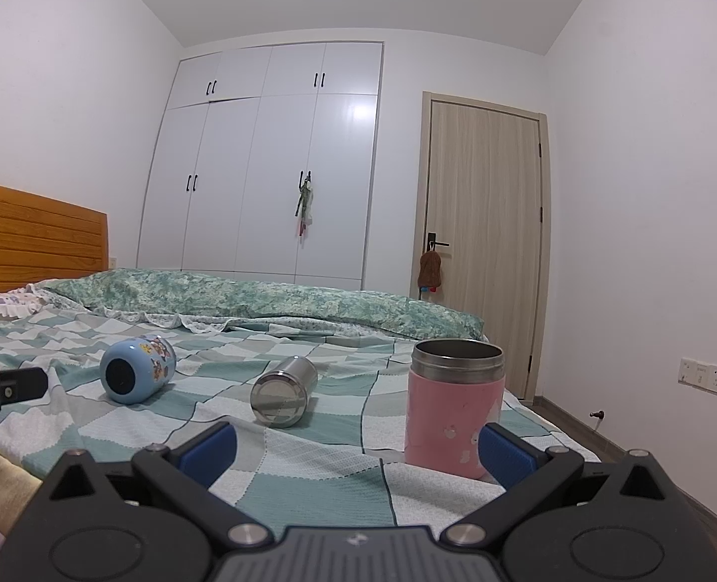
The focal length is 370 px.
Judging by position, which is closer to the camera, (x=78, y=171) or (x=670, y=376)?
(x=670, y=376)

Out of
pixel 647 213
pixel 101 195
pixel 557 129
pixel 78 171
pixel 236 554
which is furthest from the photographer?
pixel 557 129

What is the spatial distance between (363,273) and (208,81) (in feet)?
6.685

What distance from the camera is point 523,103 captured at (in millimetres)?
2313

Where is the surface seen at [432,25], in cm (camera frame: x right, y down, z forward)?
(55.5, -208.8, 230.0)

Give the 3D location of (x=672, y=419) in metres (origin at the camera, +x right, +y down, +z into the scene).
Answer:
(1.196, 0.436, 0.965)

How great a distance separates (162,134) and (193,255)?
1.112 metres

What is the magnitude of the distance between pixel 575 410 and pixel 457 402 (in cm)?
196.4

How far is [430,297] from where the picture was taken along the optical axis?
7.632 feet

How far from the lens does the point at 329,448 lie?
0.924ft

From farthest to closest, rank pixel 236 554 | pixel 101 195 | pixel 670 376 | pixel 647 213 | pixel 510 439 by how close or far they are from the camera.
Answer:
pixel 101 195, pixel 647 213, pixel 670 376, pixel 510 439, pixel 236 554

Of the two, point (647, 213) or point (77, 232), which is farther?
point (77, 232)

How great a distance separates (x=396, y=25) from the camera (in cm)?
234.7

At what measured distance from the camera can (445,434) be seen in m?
0.264

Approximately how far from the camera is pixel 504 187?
90.89 inches

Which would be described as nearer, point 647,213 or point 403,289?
point 647,213

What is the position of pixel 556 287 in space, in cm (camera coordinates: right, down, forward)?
(128.9, -5.3, 219.3)

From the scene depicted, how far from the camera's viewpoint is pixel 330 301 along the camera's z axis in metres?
1.189

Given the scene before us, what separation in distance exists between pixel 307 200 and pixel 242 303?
134.7 centimetres

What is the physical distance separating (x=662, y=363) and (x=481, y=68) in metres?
2.348

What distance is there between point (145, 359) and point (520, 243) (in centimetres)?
235.1

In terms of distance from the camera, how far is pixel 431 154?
2348 millimetres

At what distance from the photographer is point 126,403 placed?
0.380 m
